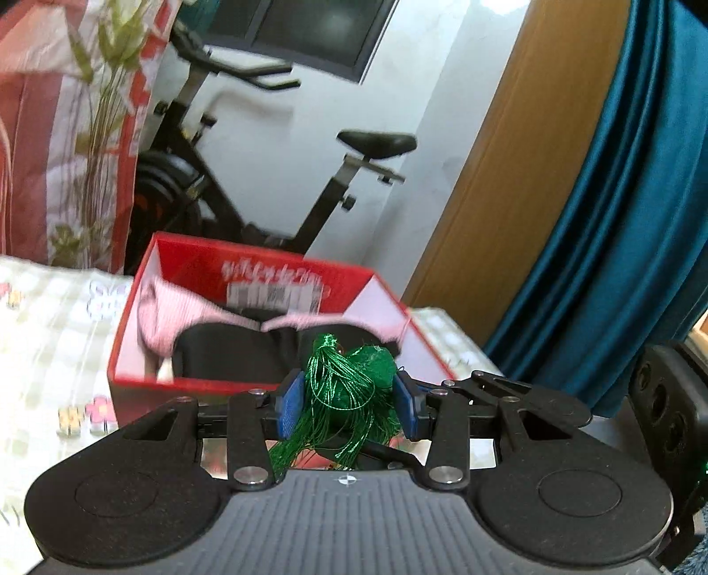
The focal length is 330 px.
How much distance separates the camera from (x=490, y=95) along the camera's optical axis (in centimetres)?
73.2

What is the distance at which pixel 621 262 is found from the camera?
575mm

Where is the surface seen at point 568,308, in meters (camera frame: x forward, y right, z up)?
(0.773, 0.610, -0.026)

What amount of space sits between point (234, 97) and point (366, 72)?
0.523 m

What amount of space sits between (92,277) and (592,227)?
1.154 meters

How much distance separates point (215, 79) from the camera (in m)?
1.008

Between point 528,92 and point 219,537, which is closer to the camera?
point 219,537

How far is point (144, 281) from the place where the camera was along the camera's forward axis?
0.932ft

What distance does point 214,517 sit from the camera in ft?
0.150

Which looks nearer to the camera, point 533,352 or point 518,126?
point 518,126

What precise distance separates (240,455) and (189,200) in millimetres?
1064

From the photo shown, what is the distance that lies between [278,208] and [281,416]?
1.301 m

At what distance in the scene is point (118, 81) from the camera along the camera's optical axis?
20.08 inches

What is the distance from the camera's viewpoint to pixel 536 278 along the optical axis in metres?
0.815

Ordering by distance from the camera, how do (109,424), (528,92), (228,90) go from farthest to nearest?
(228,90)
(528,92)
(109,424)

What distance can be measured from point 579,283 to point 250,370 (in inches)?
33.67

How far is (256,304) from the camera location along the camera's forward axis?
43.5cm

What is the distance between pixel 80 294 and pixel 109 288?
51mm

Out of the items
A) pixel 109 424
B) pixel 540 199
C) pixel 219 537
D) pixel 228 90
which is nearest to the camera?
pixel 219 537

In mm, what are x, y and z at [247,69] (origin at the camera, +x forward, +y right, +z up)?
(624, -243, 549)

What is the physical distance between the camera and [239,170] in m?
1.199

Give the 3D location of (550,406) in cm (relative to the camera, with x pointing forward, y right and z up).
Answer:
(16.6, 12.2, -6.5)

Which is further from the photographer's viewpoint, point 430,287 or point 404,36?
point 404,36
